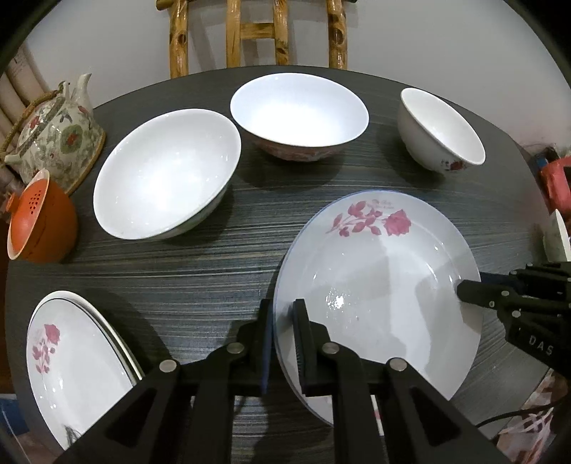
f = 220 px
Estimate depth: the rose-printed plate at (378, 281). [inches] Approx. 5.8 in.
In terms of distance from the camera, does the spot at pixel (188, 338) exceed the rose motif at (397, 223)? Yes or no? No.
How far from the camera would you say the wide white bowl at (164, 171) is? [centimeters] Approx. 14.7 cm.
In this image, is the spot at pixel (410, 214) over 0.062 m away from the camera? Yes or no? Yes.
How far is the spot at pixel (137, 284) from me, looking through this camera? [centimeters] Approx. 13.9 cm.
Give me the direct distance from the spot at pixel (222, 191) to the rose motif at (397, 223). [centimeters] Approx. 13.2 cm.
